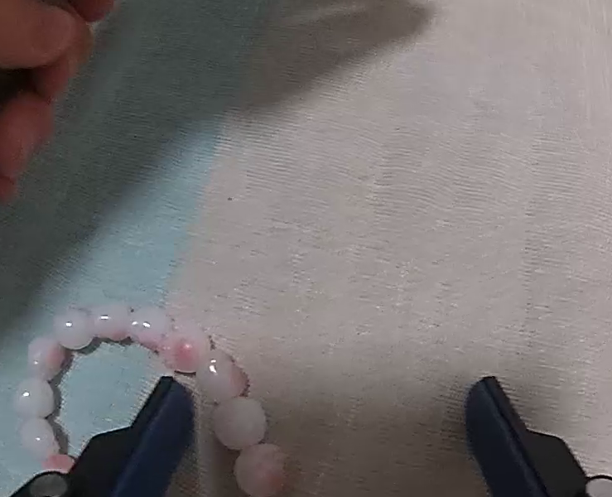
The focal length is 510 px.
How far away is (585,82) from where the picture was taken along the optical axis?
0.141 m

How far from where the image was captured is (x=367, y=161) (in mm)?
139

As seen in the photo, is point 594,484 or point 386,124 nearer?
point 594,484

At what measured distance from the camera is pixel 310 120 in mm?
147

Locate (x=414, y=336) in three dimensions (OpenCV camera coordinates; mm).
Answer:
(26, 21, 120)

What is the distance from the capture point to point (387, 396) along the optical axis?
0.116 m

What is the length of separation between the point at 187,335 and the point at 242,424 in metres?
0.026

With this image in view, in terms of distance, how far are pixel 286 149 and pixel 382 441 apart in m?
0.083

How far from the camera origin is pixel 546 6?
0.510ft

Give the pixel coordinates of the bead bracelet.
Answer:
(240, 423)

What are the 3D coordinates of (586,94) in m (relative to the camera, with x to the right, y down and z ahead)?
(0.088, -0.049, 0.139)

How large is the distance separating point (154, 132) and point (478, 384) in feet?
0.389

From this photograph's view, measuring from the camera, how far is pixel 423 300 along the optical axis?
0.404 feet

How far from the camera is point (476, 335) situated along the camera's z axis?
118mm

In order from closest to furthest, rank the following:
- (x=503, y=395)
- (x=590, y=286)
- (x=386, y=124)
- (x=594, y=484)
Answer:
(x=594, y=484) < (x=503, y=395) < (x=590, y=286) < (x=386, y=124)

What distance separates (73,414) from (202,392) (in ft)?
0.127

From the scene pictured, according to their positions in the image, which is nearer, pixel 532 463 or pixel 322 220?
pixel 532 463

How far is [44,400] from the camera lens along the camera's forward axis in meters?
0.126
